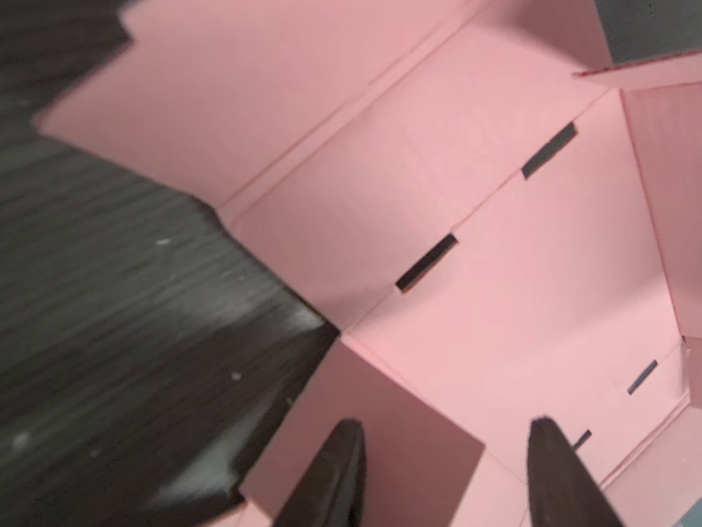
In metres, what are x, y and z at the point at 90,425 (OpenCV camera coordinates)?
(-0.046, 0.027, 0.100)

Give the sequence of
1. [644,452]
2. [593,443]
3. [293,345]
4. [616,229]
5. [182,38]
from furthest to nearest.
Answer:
[644,452] → [593,443] → [616,229] → [293,345] → [182,38]

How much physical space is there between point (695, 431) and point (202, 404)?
0.245 m

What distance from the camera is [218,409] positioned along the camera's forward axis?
0.114 metres

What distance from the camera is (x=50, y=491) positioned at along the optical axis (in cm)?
9.9

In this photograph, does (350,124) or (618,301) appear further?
(618,301)

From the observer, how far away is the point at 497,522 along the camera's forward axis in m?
0.185

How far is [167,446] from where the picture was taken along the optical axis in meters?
0.109

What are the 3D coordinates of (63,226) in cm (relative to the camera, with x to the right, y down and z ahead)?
(-4.8, -0.7, 9.0)

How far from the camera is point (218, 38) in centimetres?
8.2

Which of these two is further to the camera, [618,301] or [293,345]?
[618,301]

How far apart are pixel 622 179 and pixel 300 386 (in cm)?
11.7

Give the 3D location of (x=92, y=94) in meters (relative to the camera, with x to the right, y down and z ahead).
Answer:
(-0.043, -0.028, 0.084)

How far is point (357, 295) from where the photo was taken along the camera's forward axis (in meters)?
0.120

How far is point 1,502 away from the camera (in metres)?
0.096

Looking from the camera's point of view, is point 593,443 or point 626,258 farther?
point 593,443

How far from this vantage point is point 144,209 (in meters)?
0.095

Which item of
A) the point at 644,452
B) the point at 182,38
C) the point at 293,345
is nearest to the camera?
the point at 182,38

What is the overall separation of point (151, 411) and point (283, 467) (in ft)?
0.104

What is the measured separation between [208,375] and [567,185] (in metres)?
0.107

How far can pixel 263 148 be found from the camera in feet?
0.311

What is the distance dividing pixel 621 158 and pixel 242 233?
11.6cm

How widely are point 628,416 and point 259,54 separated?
0.213m
